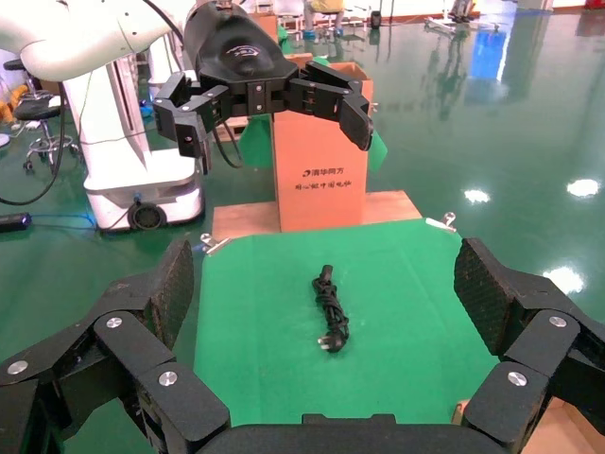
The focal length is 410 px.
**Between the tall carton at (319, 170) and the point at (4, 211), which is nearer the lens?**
the tall carton at (319, 170)

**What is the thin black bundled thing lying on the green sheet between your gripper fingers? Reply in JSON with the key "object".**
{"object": "bundled cable"}

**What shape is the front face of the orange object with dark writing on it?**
It is an upright rectangle.

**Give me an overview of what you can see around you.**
You are in a large indoor space with a shiny green floor, and your black gripper fingers are open over a green sheet. Ahead is an orange carton with dark writing, with another black gripper on a white robot arm in front of it. Further back there are chairs and other equipment.

